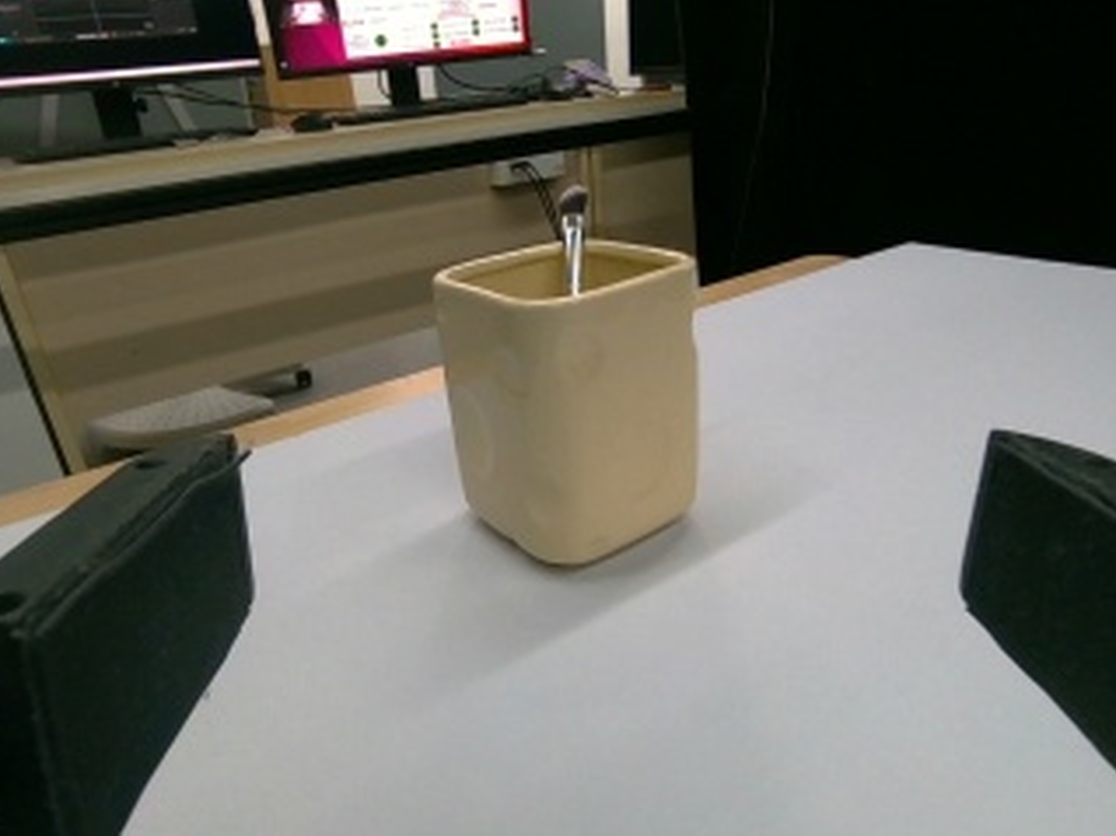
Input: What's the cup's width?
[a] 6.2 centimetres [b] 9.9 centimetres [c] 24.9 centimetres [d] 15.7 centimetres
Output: b
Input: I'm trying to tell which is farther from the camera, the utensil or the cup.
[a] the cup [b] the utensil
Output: b
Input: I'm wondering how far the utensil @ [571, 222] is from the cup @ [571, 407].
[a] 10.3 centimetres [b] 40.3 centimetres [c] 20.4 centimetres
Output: a
